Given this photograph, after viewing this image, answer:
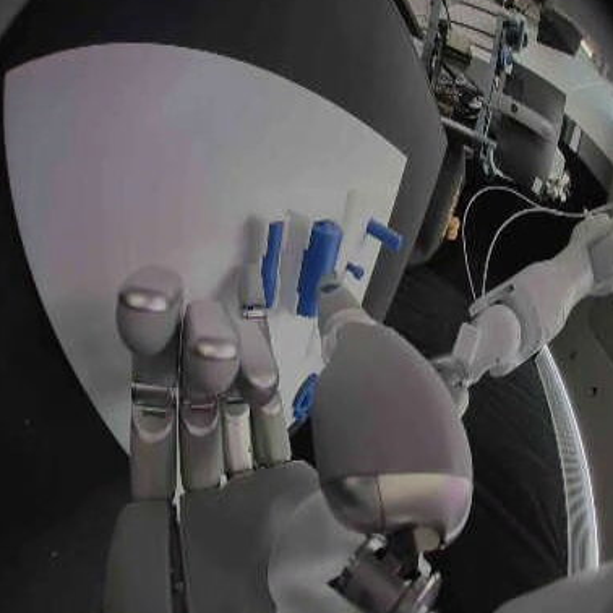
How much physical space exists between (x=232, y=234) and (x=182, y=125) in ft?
0.19

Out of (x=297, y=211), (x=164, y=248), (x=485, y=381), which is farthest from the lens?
(x=485, y=381)

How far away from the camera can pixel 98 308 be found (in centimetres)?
7.1

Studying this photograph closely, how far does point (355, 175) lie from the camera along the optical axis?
0.20 meters

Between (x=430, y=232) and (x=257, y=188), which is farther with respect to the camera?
(x=430, y=232)

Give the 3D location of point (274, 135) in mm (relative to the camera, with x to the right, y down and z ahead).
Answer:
(-17, -80, 114)

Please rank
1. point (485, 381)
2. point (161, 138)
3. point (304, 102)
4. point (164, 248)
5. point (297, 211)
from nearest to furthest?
1. point (161, 138)
2. point (164, 248)
3. point (304, 102)
4. point (297, 211)
5. point (485, 381)

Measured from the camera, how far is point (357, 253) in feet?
0.88

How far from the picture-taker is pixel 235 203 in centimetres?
11.4

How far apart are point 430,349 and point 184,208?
1.63 metres

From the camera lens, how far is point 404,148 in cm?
27.4

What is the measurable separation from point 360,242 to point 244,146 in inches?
7.36

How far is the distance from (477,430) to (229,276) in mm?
1505

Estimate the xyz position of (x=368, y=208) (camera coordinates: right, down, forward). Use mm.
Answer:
(72, -91, 239)

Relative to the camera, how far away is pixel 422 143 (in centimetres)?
33.0

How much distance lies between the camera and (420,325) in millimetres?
1578

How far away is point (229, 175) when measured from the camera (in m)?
0.10

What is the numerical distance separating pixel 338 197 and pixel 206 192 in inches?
4.83

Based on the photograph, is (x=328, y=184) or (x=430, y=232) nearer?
(x=328, y=184)

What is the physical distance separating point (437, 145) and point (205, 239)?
1.785 ft

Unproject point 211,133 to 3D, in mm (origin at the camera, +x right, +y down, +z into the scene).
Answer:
(-43, -66, 86)

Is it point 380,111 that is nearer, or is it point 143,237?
point 143,237

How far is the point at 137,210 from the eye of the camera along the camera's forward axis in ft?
0.24
